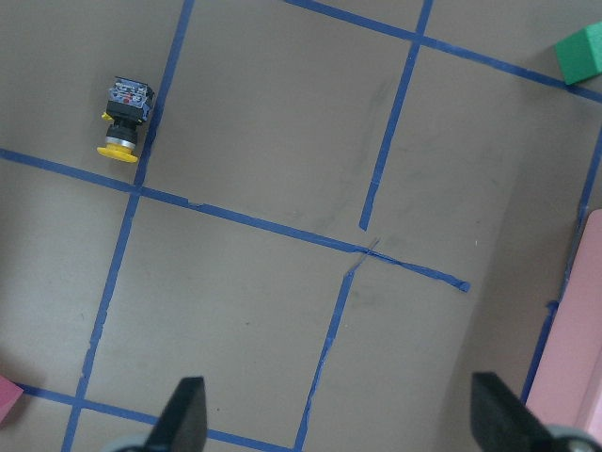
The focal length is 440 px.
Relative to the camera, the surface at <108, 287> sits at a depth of 46.1 cm.
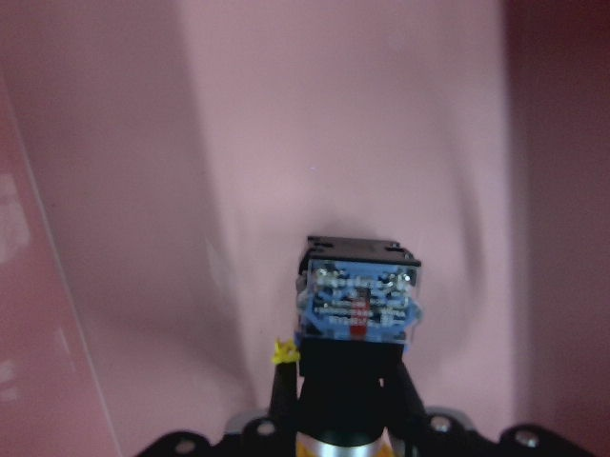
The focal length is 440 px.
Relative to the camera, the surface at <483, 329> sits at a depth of 16.7 cm.
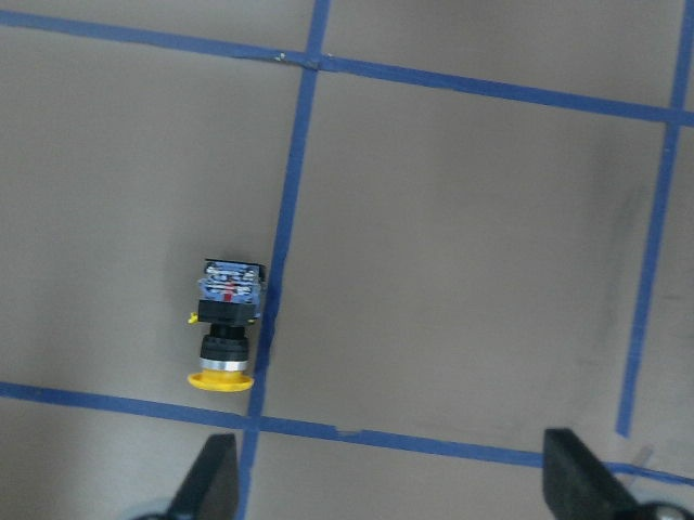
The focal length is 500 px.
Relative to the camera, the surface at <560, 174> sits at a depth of 32.7 cm.
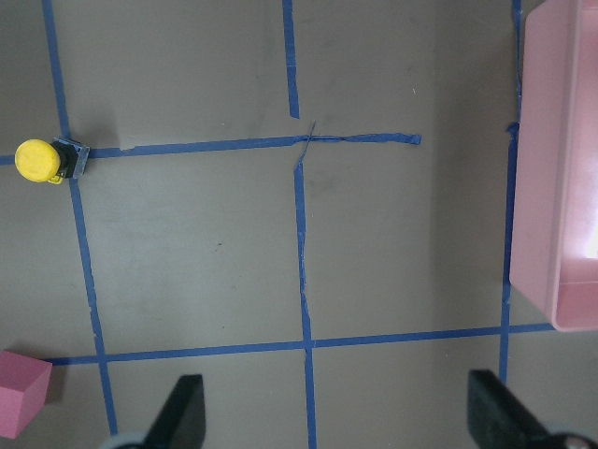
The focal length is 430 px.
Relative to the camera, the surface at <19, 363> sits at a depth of 49.0 cm.
